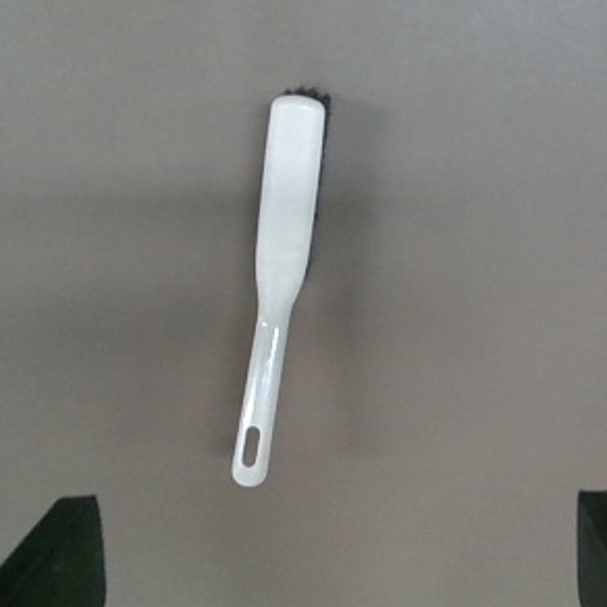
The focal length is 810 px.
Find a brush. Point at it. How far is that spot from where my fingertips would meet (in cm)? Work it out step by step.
Where the fingertips would meet: at (341, 506), depth ≈ 16.4 cm
Brush: at (298, 115), depth ≈ 56.3 cm
Forward = object depth − fingertip depth = 56.3 − 16.4 = 39.9 cm
Right of the fingertips ≈ -5.6 cm
Down from the fingertips ≈ -12.8 cm
Total distance = √(forward² + right² + down²) = √(39.9² + (-5.6)² + (-12.8)²) = 42.3 cm
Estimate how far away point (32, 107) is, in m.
0.614
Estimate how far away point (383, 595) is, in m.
0.678
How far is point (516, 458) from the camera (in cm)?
65.2
